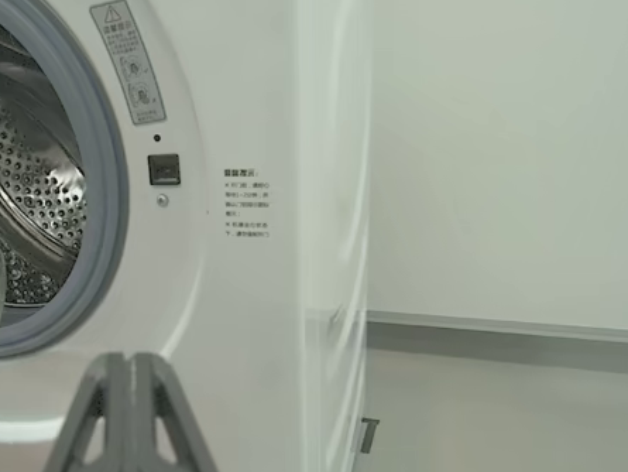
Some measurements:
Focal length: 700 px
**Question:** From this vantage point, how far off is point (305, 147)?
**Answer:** 43.6 cm

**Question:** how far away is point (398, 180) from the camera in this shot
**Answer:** 105.7 cm

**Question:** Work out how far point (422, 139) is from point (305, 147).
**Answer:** 61.7 cm

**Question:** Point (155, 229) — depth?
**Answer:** 47.5 cm

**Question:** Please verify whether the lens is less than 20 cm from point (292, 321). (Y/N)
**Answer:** N

